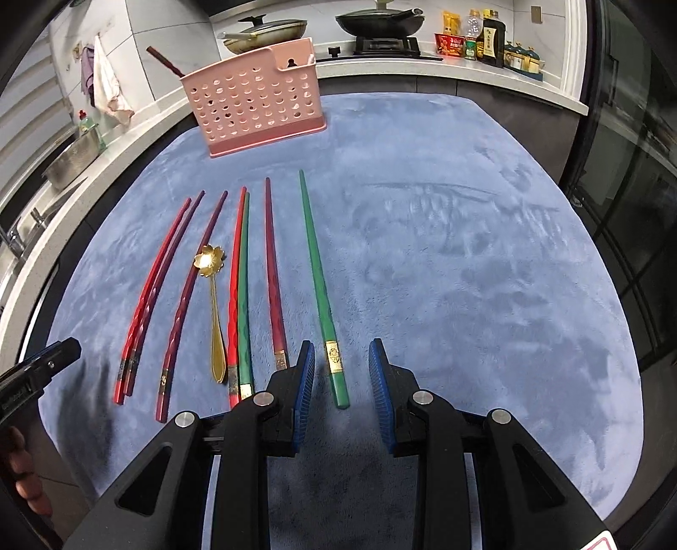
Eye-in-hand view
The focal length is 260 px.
### Report the depth value at the surface at (151, 233). Reply in plain English.
The z-distance from the camera to the surface at (151, 233) is 25.4 centimeters.

### which one closer to camera, the surface at (274, 320) or the surface at (487, 127)? Reply in plain English.
In the depth comparison of the surface at (274, 320) and the surface at (487, 127), the closer one is the surface at (274, 320).

### Say the depth of the surface at (201, 171). Reply in plain English.
From the viewpoint of this photo, the surface at (201, 171) is 31.8 centimeters away.

